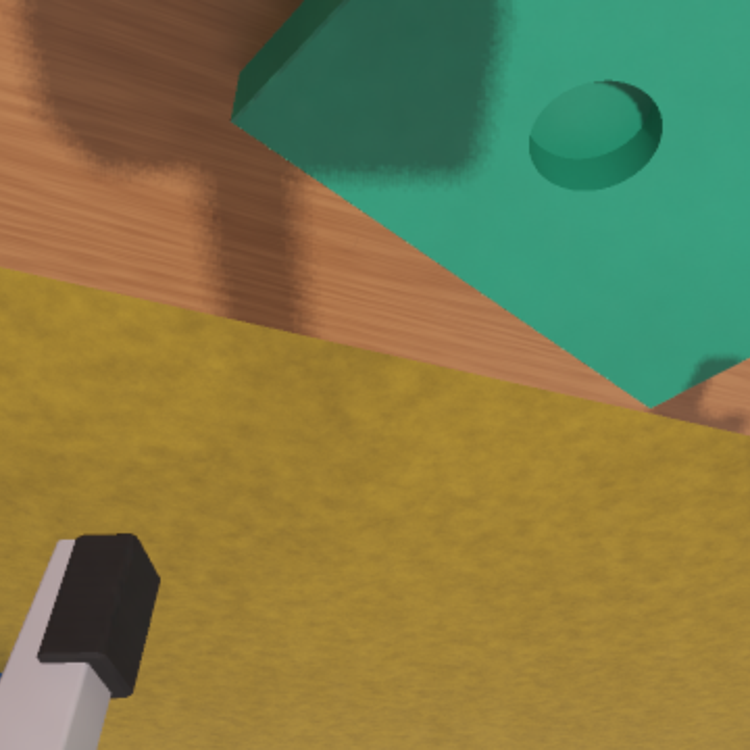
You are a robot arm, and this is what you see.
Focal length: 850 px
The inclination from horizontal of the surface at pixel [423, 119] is 0 degrees.
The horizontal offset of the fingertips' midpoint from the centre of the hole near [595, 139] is 20 millimetres.
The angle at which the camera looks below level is 37 degrees.
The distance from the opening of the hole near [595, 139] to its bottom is 9 millimetres.
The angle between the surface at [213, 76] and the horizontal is 0 degrees.
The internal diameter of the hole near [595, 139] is 22 millimetres.
